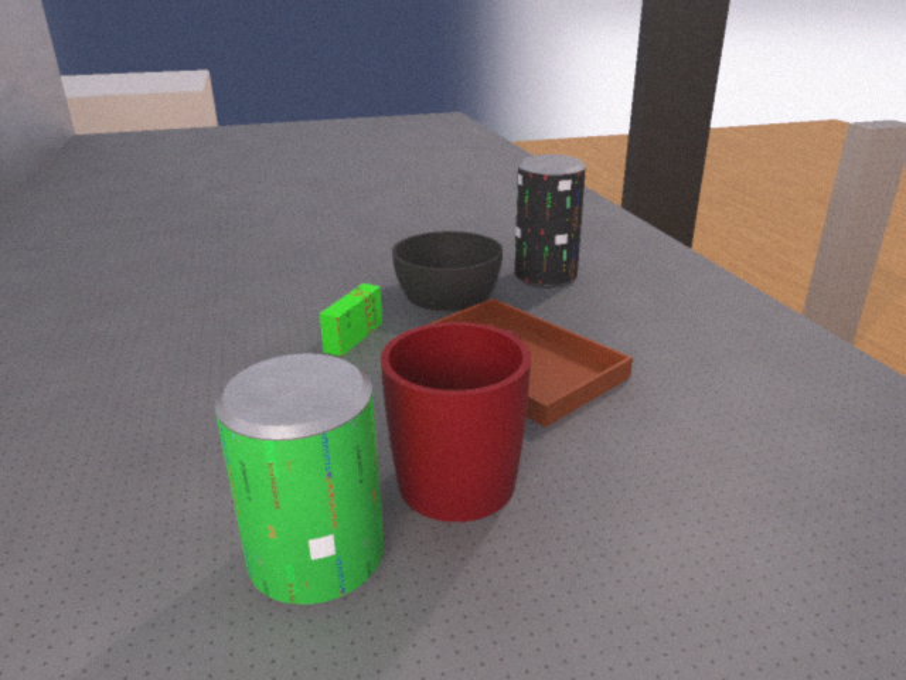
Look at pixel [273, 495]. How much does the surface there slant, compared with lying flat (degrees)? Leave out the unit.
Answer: 90
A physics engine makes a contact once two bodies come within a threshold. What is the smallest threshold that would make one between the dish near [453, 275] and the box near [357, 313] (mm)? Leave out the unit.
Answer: 37
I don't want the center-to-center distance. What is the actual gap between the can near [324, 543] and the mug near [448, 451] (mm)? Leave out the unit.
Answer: 20
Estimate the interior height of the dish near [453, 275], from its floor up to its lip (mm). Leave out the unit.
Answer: 40
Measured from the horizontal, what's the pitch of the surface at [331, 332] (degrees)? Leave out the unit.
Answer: 90
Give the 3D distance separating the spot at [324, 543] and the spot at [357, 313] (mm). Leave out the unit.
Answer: 289
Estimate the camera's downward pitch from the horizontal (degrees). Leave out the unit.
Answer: 28
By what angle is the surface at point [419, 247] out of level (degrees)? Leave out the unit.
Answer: 83
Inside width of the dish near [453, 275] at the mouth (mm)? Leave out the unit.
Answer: 102
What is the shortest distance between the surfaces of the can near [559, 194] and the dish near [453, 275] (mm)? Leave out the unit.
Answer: 24
